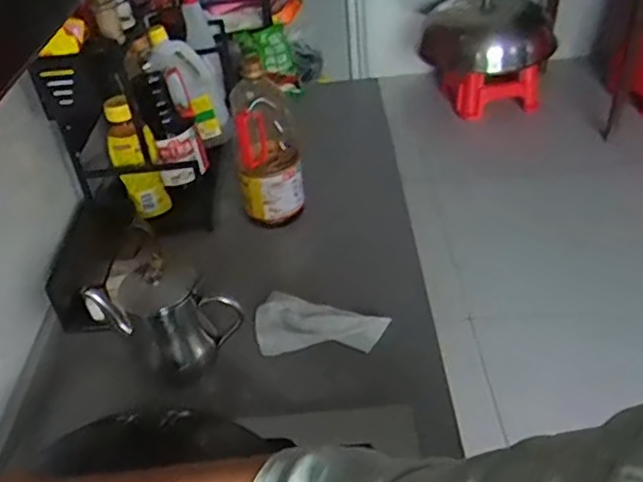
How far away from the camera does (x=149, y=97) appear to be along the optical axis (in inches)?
44.63

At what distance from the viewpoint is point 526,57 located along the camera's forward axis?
256.8 cm

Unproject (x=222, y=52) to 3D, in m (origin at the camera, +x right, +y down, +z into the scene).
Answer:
(-0.234, -0.447, 1.533)

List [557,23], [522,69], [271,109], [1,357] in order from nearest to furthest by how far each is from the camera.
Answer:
[1,357] < [271,109] < [557,23] < [522,69]

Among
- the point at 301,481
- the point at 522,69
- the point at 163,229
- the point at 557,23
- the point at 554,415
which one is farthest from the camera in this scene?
the point at 522,69

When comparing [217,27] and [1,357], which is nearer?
[1,357]

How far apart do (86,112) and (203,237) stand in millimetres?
309

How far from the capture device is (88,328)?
3.149 ft

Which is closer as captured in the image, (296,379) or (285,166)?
(296,379)

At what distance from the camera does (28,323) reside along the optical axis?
3.105 feet

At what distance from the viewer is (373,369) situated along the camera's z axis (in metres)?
0.915

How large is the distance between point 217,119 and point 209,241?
27.9cm

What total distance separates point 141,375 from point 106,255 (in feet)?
0.664

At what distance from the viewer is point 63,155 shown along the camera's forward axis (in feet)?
3.426

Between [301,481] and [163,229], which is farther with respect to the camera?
[163,229]

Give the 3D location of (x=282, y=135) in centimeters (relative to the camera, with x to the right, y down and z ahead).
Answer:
(-6.5, -17.6, 108.3)

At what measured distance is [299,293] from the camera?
4.198 feet

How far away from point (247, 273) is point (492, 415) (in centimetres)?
107.9

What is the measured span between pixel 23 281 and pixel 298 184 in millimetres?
462

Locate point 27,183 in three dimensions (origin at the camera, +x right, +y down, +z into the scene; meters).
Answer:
(-0.459, -0.089, 0.998)

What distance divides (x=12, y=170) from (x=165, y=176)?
289mm

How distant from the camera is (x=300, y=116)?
1656 mm

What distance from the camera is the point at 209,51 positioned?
4.957 feet
